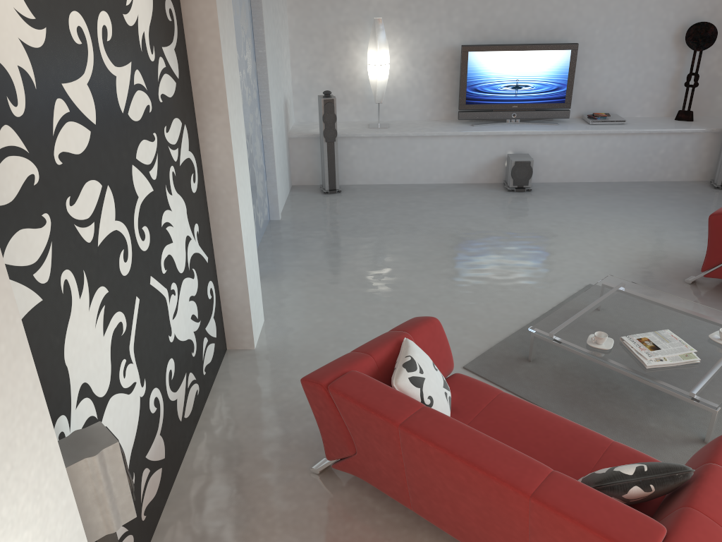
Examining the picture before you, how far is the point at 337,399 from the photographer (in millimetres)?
2804

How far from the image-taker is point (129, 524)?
8.92ft

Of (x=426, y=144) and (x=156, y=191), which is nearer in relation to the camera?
(x=156, y=191)

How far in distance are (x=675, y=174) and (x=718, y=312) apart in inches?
155

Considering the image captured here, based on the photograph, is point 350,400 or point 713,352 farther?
point 713,352

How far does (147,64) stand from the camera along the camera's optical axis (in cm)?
296

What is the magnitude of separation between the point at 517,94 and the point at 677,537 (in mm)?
6340

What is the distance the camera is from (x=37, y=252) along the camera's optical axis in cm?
200

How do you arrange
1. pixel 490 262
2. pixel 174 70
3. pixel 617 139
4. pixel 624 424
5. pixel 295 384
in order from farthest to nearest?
pixel 617 139, pixel 490 262, pixel 295 384, pixel 624 424, pixel 174 70

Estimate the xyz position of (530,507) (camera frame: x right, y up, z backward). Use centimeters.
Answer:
(61, -85, -224)

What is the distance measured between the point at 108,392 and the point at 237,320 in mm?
1845

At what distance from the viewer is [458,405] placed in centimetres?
322

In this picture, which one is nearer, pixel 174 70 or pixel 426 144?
pixel 174 70

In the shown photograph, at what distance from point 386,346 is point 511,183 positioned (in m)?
4.72

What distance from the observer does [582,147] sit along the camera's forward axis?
7473mm

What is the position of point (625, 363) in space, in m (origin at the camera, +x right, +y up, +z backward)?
(1.56, -0.54, -3.70)

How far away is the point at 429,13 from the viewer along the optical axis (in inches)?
292

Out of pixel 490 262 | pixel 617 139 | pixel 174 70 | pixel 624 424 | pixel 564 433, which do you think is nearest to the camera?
pixel 564 433

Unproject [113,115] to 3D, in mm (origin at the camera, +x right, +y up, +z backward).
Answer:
(-1022, 643, -2586)

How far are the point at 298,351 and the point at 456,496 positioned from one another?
2069 mm

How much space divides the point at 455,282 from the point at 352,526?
8.83 ft

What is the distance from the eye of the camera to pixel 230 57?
378cm

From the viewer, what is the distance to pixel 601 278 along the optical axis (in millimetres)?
5333
